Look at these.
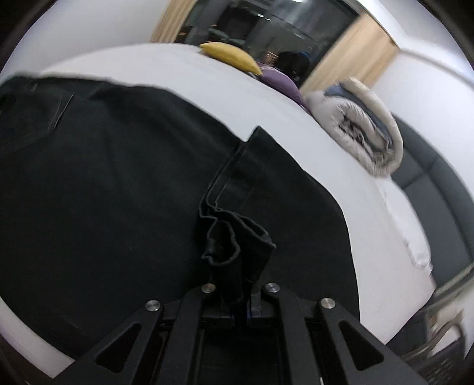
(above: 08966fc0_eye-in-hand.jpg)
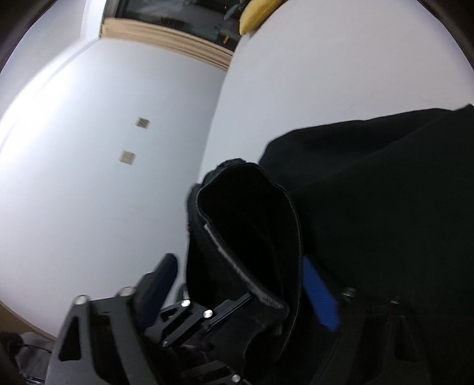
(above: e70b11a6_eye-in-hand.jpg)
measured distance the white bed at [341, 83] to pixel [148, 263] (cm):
125
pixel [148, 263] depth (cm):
105
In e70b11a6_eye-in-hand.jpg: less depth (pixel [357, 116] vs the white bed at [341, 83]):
pixel [357, 116]
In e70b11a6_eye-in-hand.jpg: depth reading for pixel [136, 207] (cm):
108
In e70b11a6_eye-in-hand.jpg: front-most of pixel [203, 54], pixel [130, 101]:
pixel [130, 101]
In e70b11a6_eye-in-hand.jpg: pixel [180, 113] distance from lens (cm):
140
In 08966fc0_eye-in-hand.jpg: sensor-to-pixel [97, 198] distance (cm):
9
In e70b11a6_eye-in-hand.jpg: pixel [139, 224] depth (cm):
107
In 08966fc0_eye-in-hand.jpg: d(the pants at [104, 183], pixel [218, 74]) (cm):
55
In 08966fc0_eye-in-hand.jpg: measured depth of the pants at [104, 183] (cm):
10
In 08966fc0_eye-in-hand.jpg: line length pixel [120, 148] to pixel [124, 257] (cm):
9
